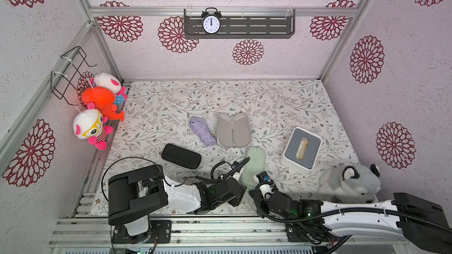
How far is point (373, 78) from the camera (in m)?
0.90
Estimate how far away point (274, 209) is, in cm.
63.2
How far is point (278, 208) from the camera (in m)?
0.62
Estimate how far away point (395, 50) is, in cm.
79.0
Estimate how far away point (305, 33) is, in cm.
106.4
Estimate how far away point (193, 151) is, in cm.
94.2
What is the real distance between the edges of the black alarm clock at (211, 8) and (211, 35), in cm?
12.4
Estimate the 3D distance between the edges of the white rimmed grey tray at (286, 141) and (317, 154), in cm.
13.7
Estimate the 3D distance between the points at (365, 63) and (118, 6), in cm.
112.4
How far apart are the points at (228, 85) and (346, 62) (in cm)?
61.4
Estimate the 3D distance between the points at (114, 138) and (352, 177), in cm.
96.7
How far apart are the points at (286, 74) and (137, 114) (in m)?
0.88
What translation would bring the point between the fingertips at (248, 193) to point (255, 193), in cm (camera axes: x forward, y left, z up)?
-5.0, -1.6, 2.3
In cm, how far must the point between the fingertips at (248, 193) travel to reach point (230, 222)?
12.4
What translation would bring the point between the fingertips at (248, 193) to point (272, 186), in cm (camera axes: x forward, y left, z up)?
-10.8, -6.1, 6.9
